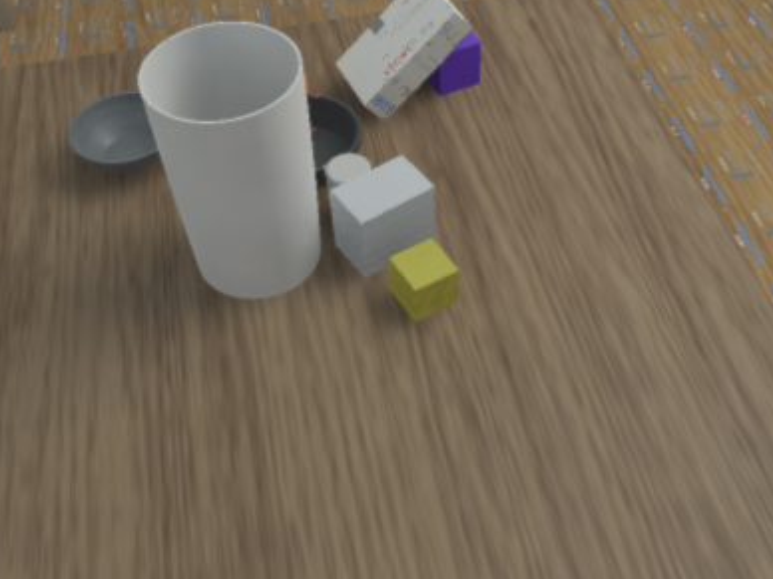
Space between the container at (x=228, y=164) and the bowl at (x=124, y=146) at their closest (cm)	7.5
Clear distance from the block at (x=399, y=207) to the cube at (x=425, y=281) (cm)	2.1
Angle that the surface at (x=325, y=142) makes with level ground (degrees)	1
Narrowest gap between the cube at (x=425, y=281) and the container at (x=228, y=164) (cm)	6.4
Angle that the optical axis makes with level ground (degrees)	50
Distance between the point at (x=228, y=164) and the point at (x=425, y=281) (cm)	16.8
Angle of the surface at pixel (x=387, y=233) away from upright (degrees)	0
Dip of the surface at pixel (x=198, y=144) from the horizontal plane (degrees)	89
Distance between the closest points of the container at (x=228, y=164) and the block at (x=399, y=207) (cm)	1.0
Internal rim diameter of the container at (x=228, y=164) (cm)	10.6
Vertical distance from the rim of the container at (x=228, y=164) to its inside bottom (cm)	17.8
